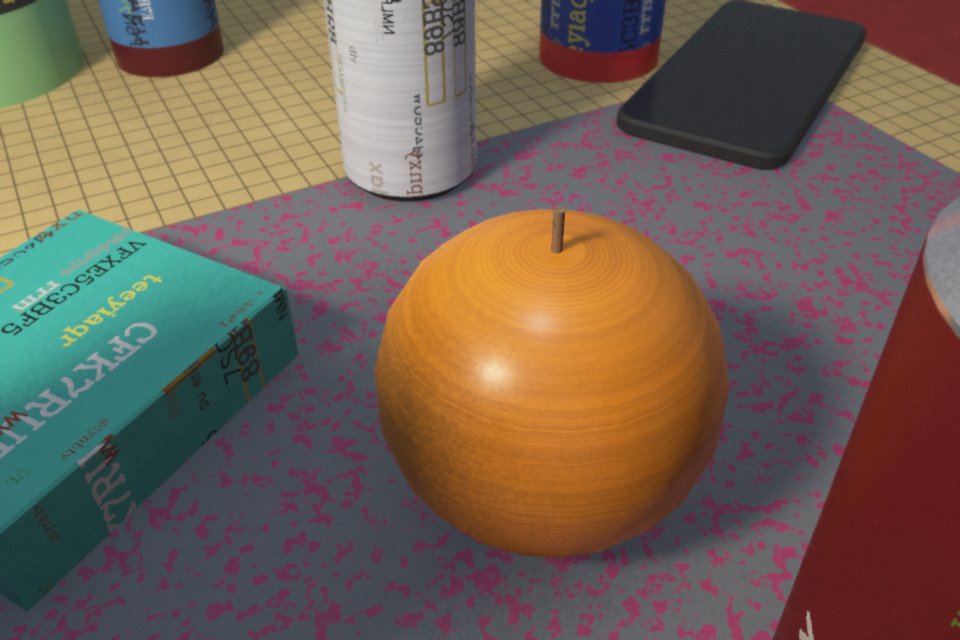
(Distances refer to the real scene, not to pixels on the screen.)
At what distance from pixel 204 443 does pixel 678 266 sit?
139 mm

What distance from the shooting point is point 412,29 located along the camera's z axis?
299 millimetres

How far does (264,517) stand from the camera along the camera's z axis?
9.20 inches

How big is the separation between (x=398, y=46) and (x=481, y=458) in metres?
0.173

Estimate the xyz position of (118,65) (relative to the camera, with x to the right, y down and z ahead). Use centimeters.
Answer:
(-17.7, -12.5, 44.2)

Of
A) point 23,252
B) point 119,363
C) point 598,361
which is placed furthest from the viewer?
point 23,252

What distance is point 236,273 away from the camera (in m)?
0.267

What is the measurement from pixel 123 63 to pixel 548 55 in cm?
20.5

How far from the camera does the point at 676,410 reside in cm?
18.3

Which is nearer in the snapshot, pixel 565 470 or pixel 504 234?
pixel 565 470

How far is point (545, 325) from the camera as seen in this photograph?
0.588ft

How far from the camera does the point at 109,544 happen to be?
228mm

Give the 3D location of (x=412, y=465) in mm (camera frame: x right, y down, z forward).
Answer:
(-15, 32, 197)

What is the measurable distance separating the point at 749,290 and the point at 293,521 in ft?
0.552

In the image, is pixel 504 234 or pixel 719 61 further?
pixel 719 61

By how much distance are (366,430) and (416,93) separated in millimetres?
125

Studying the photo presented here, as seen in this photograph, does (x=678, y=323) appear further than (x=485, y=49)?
No

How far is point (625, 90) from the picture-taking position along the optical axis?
420mm

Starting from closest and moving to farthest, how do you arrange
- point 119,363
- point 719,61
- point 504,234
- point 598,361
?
point 598,361 → point 504,234 → point 119,363 → point 719,61

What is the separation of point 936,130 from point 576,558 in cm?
27.8

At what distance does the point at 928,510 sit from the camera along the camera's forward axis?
0.103 m

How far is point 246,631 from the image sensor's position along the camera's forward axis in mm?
209

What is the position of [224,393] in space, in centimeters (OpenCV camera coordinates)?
(-7.2, 2.1, 25.3)
